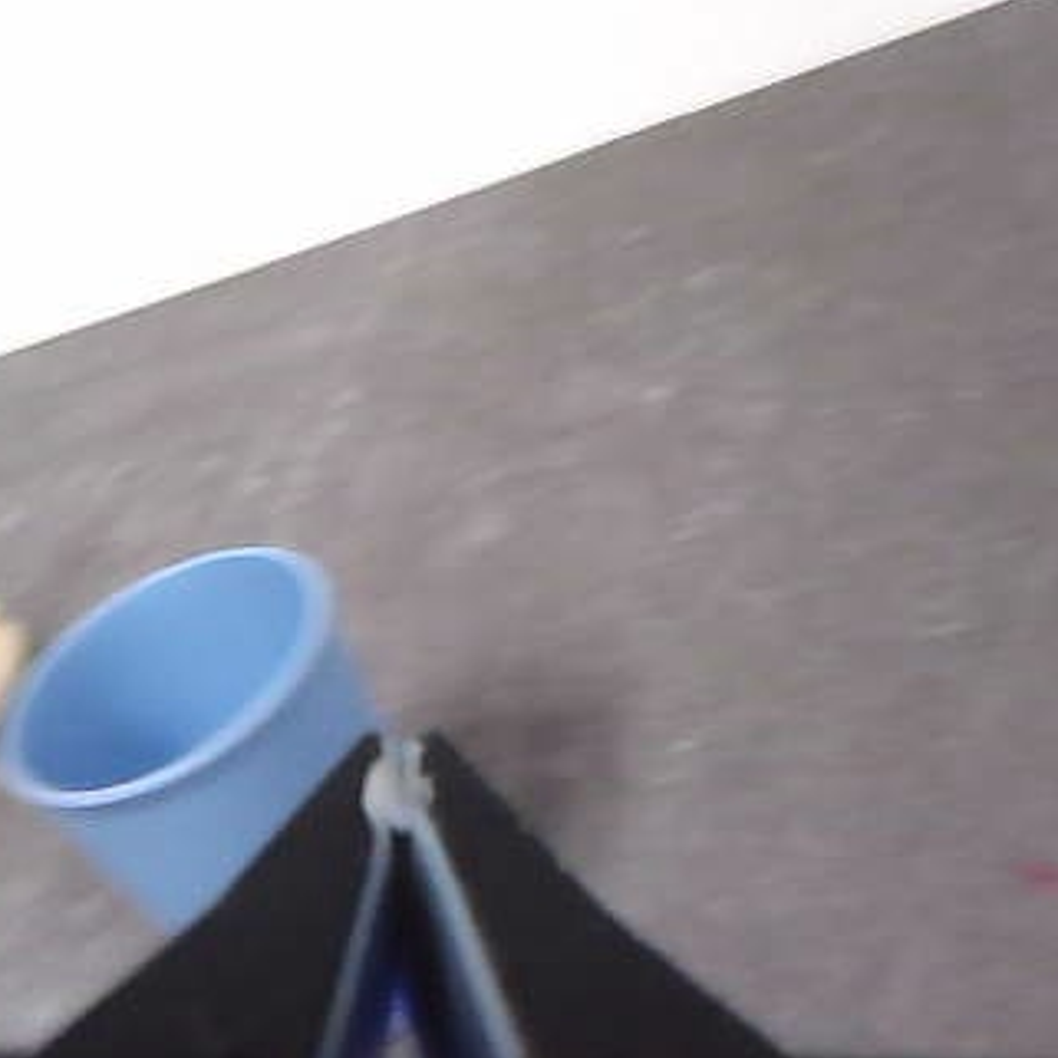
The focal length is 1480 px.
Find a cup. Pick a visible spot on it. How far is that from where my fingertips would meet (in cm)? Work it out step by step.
Where the fingertips would meet: at (400, 769), depth ≈ 13.4 cm
Cup: at (196, 703), depth ≈ 37.9 cm
Forward = object depth - fingertip depth = 37.9 - 13.4 = 24.5 cm
Right of the fingertips ≈ -5.2 cm
Down from the fingertips ≈ 3.1 cm
Distance = √(forward² + right² + down²) = √(24.5² + (-5.2)² + 3.1²) = 25.2 cm
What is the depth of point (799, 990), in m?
0.33
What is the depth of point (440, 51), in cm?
76.3
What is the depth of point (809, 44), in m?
0.73
